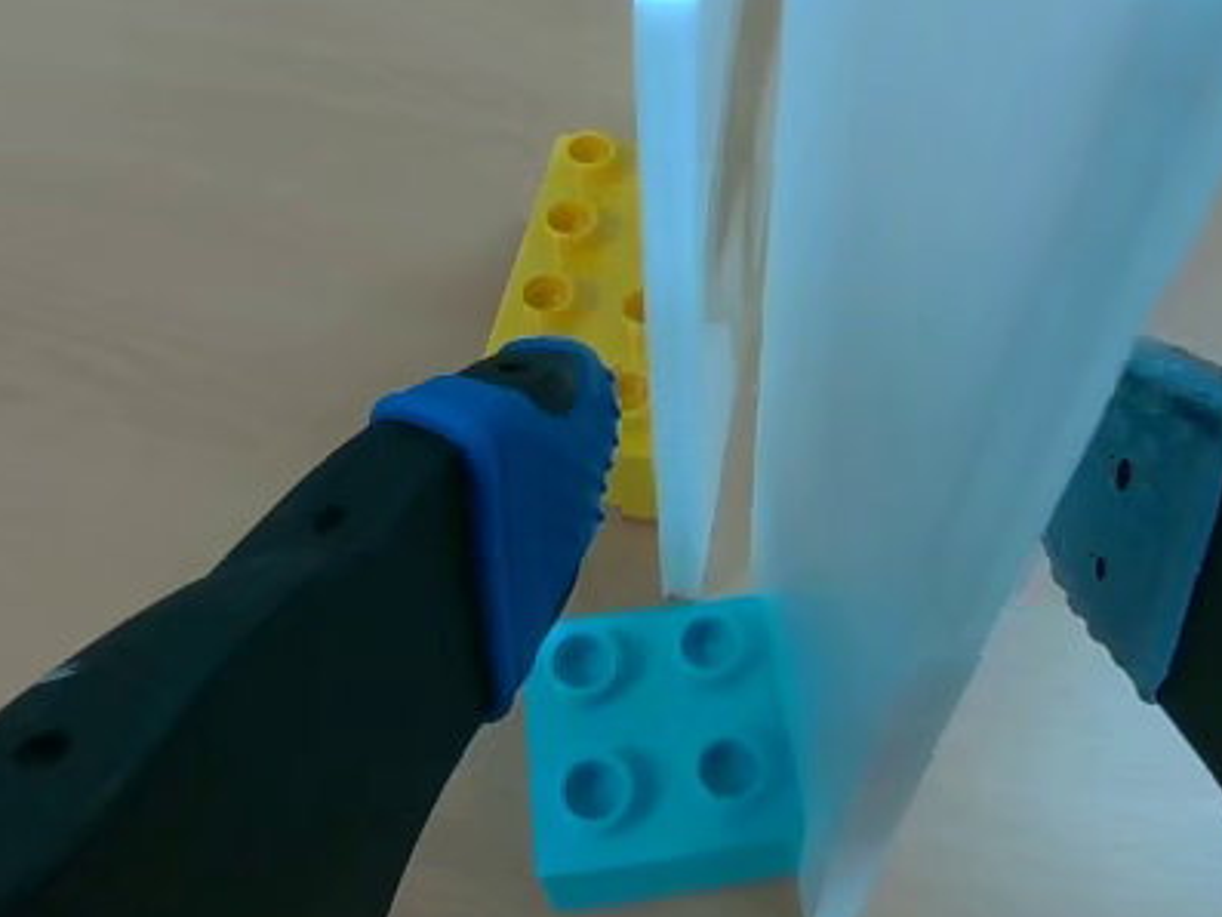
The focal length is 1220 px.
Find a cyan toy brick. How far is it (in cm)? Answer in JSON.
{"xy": [663, 755], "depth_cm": 14.8}
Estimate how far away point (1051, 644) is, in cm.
18.1
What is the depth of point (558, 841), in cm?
14.3
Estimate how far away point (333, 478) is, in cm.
10.3
